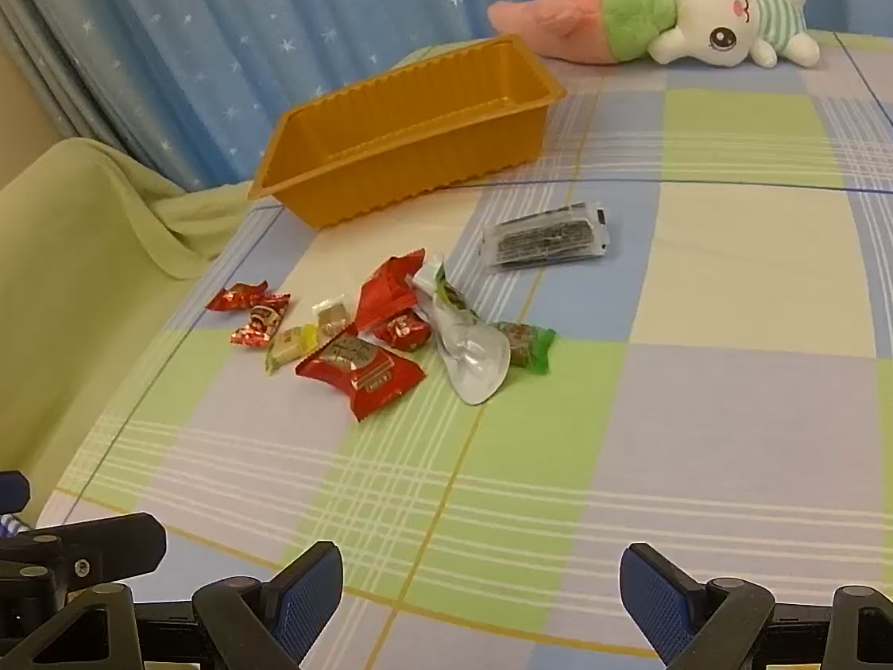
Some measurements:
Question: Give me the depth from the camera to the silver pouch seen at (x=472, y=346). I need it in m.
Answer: Estimated at 0.344 meters.

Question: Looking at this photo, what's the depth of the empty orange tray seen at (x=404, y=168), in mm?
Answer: Its depth is about 462 millimeters.

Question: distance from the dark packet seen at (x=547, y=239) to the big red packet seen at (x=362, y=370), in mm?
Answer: My estimate is 152 millimeters.

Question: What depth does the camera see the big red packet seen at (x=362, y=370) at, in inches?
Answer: Its depth is about 13.6 inches.

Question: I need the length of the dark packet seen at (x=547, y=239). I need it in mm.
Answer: I make the dark packet seen at (x=547, y=239) about 89 millimeters.

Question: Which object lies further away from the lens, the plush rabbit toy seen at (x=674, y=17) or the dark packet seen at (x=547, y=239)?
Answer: The plush rabbit toy is deeper.

